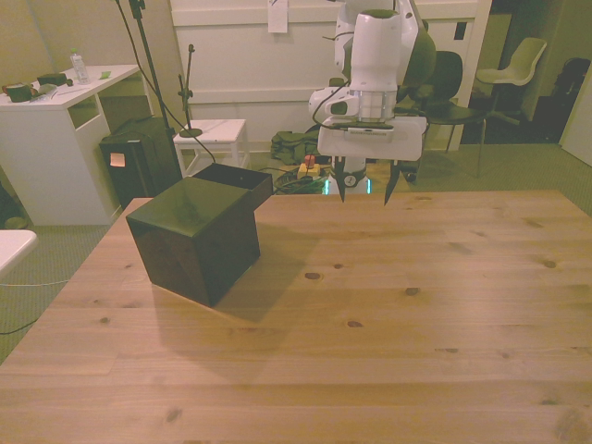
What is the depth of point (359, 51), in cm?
61.5
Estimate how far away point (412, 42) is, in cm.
67.7
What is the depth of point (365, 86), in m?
0.628
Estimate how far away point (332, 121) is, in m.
0.681
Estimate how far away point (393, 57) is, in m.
0.608
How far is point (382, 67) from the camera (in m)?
0.610
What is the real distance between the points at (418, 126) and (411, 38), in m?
0.175
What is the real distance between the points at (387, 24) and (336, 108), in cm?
15.5
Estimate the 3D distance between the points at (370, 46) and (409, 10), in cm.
22.1
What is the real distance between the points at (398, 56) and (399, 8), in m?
0.217
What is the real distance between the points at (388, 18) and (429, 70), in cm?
15.6
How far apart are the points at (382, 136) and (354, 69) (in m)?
0.129
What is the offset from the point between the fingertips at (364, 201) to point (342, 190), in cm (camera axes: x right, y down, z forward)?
-4.7, -2.2, -0.8
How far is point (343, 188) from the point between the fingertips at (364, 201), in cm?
5.3
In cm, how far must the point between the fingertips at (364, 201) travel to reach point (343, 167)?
8.5
